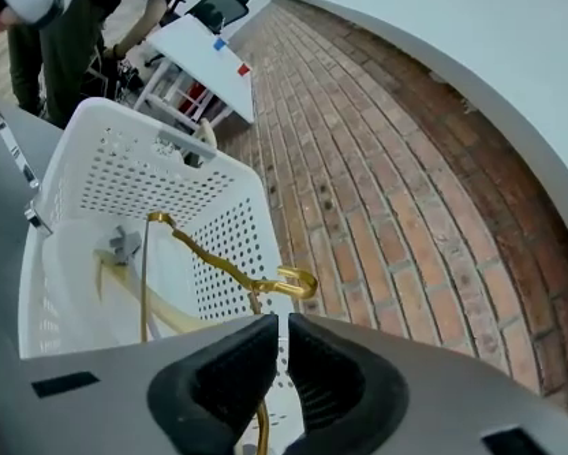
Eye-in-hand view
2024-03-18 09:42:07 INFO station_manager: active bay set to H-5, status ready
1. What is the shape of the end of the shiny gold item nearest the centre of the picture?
It is bent into a hook-like curve.
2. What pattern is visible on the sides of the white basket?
Rows of small holes
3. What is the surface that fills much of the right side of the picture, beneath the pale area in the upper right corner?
It is a brick wall.
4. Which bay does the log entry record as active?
The log entry records bay H-5 as active.
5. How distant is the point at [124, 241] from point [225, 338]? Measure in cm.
29.3 cm
